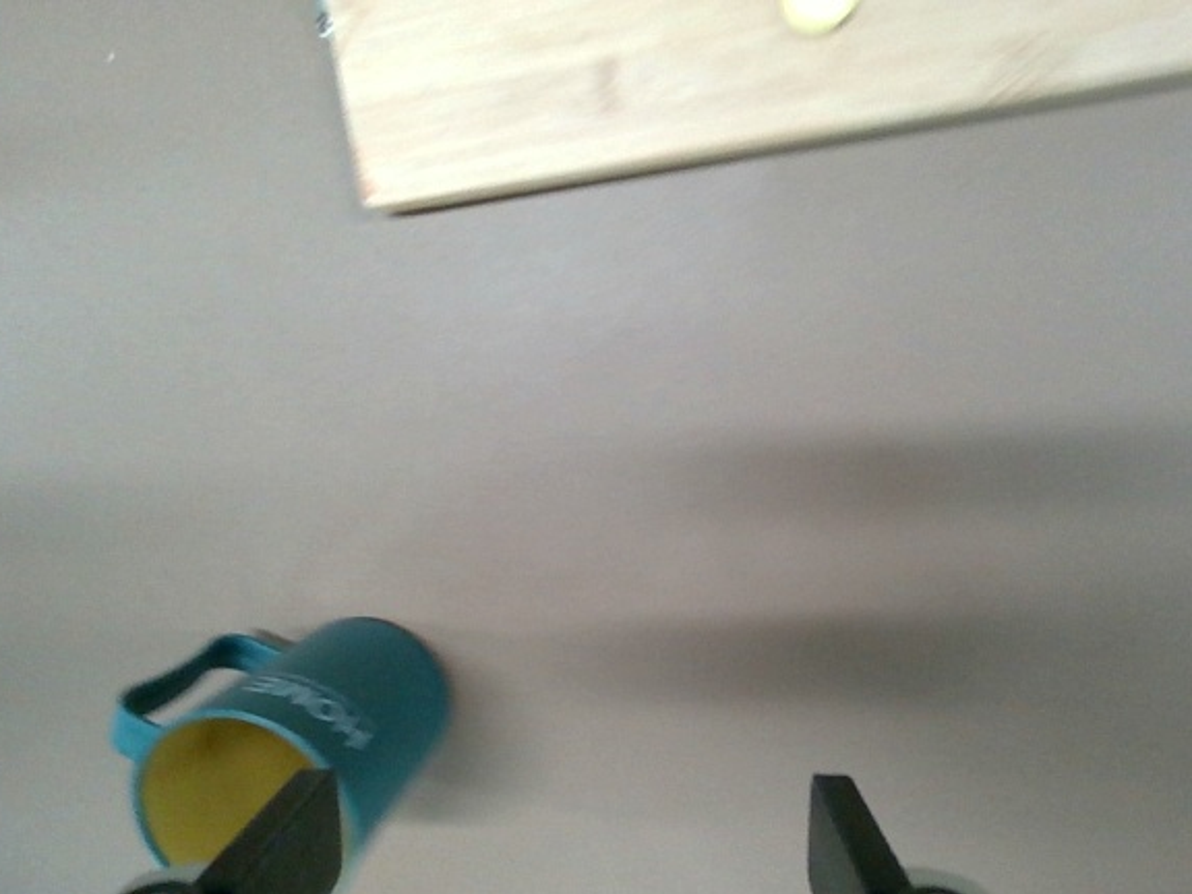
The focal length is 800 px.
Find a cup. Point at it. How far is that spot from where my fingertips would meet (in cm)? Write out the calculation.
Where the fingertips would meet: at (583, 791), depth: about 16.4 cm
Cup: at (352, 702), depth: about 29.6 cm
Ahead = object depth - fingertip depth = 29.6 - 16.4 = 13.2 cm
Right of the fingertips: about -9.4 cm
Down from the fingertips: about 1.5 cm
Total distance = sqrt(ahead^2 + right^2 + down^2) = sqrt(13.2^2 + (-9.4)^2 + 1.5^2) = 16.3 cm
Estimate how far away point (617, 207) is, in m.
0.30
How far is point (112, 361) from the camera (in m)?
0.34
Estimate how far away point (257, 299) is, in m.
0.33
